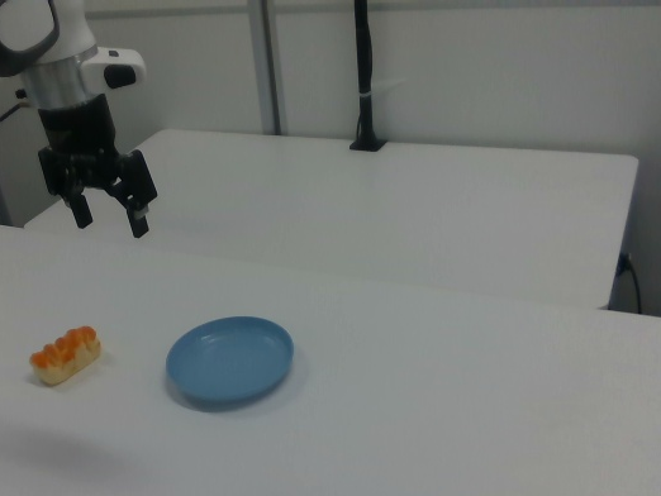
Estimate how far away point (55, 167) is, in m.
0.92
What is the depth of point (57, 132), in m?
0.83
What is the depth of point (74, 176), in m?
0.89
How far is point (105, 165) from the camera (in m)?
0.86
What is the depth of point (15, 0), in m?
0.70
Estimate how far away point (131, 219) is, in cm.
89.1
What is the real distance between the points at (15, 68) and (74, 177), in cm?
18.1
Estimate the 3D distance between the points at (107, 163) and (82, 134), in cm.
4.3
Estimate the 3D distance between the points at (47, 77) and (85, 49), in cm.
4.9
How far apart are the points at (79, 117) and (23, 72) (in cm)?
7.0
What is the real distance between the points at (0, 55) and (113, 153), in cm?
18.9
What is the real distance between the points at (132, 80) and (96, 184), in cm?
13.1
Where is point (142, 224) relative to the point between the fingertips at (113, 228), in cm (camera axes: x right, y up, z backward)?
4.2, 0.0, 4.2
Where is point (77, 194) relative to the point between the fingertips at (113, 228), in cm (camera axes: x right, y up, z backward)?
-4.4, 4.2, -0.2
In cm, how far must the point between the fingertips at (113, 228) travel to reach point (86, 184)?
6.6
